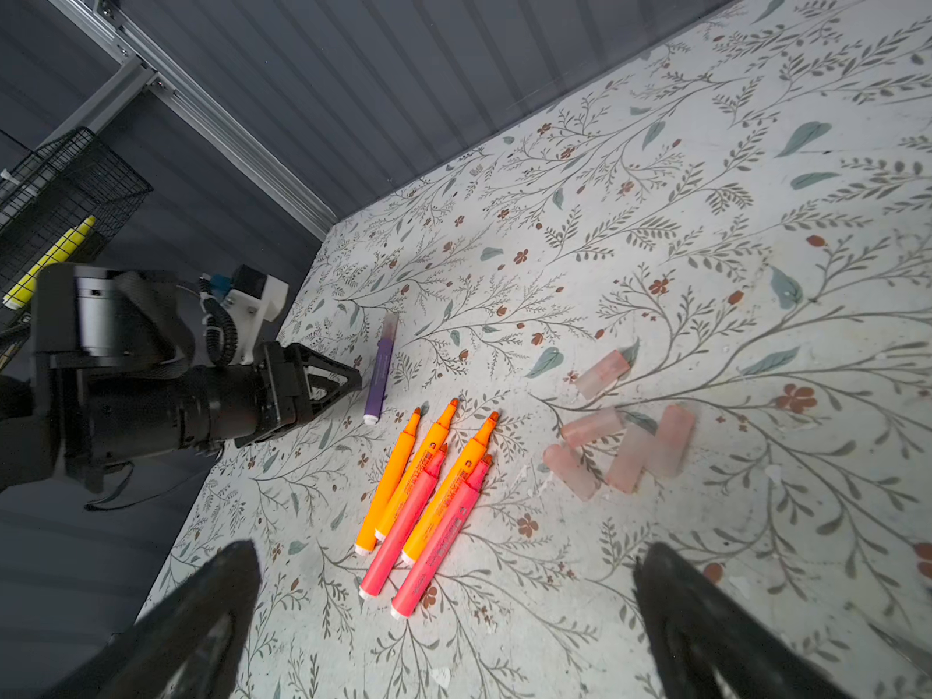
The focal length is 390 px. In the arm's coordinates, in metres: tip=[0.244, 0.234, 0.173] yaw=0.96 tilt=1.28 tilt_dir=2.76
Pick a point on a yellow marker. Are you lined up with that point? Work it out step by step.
Yellow marker: pixel (401, 455)
Going straight down, the gripper lands at: (654, 649)
Error right in the picture ≈ -0.167 m
Error up in the picture ≈ 0.138 m
Picture right, in the arm's axes = (cos(yaw), sin(yaw)) = (cos(0.96), sin(0.96)) = (0.574, 0.819)
Picture up, in the arm's axes = (-sin(yaw), cos(yaw)) = (-0.819, 0.574)
Move = error right × picture right + error up × picture up = -0.167 × (0.574, 0.819) + 0.138 × (-0.819, 0.574) = (-0.209, -0.058) m
New position = tip + move = (0.244, 0.234) + (-0.209, -0.058) = (0.035, 0.176) m
Distance to move = √((-0.209)² + (-0.058)²) = 0.217 m
Lined up (within 0.02 m)? 0.217 ≥ 0.02, so no
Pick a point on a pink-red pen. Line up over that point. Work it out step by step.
Pink-red pen: pixel (412, 588)
Going straight down, the gripper lands at: (654, 649)
Error right in the picture ≈ -0.146 m
Error up in the picture ≈ 0.038 m
Picture right, in the arm's axes = (cos(yaw), sin(yaw)) = (cos(0.96), sin(0.96)) = (0.574, 0.819)
Picture up, in the arm's axes = (-sin(yaw), cos(yaw)) = (-0.819, 0.574)
Move = error right × picture right + error up × picture up = -0.146 × (0.574, 0.819) + 0.038 × (-0.819, 0.574) = (-0.115, -0.098) m
New position = tip + move = (0.244, 0.234) + (-0.115, -0.098) = (0.129, 0.136) m
Distance to move = √((-0.115)² + (-0.098)²) = 0.151 m
Lined up to begin with (within 0.02 m)? 0.151 ≥ 0.02, so no
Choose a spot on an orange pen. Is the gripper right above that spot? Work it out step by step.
Orange pen: pixel (475, 449)
Going straight down, the gripper lands at: (654, 649)
Error right in the picture ≈ -0.089 m
Error up in the picture ≈ 0.118 m
Picture right, in the arm's axes = (cos(yaw), sin(yaw)) = (cos(0.96), sin(0.96)) = (0.574, 0.819)
Picture up, in the arm's axes = (-sin(yaw), cos(yaw)) = (-0.819, 0.574)
Move = error right × picture right + error up × picture up = -0.089 × (0.574, 0.819) + 0.118 × (-0.819, 0.574) = (-0.148, -0.005) m
New position = tip + move = (0.244, 0.234) + (-0.148, -0.005) = (0.096, 0.229) m
Distance to move = √((-0.148)² + (-0.005)²) = 0.148 m
Lined up (within 0.02 m)? 0.148 ≥ 0.02, so no
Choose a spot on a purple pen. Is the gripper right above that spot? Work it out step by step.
Purple pen: pixel (373, 406)
Going straight down, the gripper lands at: (654, 649)
Error right in the picture ≈ -0.213 m
Error up in the picture ≈ 0.203 m
Picture right, in the arm's axes = (cos(yaw), sin(yaw)) = (cos(0.96), sin(0.96)) = (0.574, 0.819)
Picture up, in the arm's axes = (-sin(yaw), cos(yaw)) = (-0.819, 0.574)
Move = error right × picture right + error up × picture up = -0.213 × (0.574, 0.819) + 0.203 × (-0.819, 0.574) = (-0.289, -0.058) m
New position = tip + move = (0.244, 0.234) + (-0.289, -0.058) = (-0.045, 0.176) m
Distance to move = √((-0.289)² + (-0.058)²) = 0.295 m
Lined up (within 0.02 m)? 0.295 ≥ 0.02, so no
